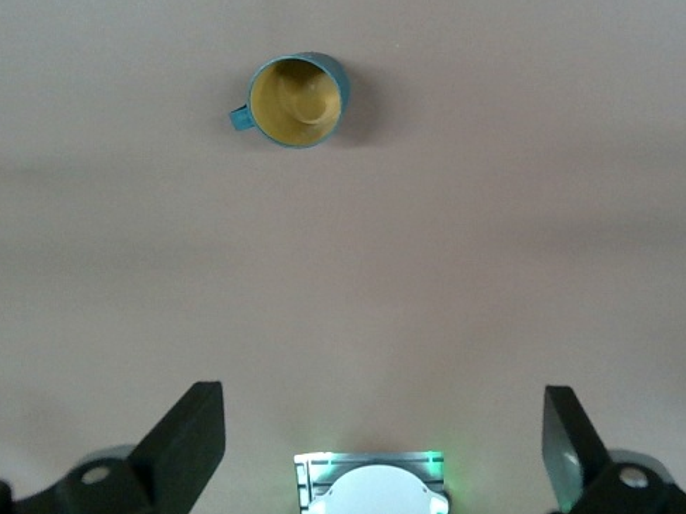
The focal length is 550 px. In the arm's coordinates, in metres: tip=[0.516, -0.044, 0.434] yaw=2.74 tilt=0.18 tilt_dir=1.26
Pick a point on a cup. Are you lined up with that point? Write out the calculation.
Cup: at (297, 99)
Going straight down, the gripper lands at: (403, 135)
Gap right in the picture: about -0.109 m
Gap up in the picture: about 0.041 m
Picture right, in the arm's axes = (cos(yaw), sin(yaw)) = (cos(2.74), sin(2.74)) = (-0.920, 0.391)
Picture up, in the arm's axes = (-sin(yaw), cos(yaw)) = (-0.391, -0.920)
Move = gap right * picture right + gap up * picture up = -0.109 * (-0.920, 0.391) + 0.041 * (-0.391, -0.920) = (0.084, -0.080) m
New position = tip + move = (0.516, -0.044) + (0.084, -0.080) = (0.600, -0.124) m
Distance to move = sqrt(0.084^2 + (-0.080)^2) = 0.116 m
Lined up (within 0.02 m)? 0.116 >= 0.02, so no
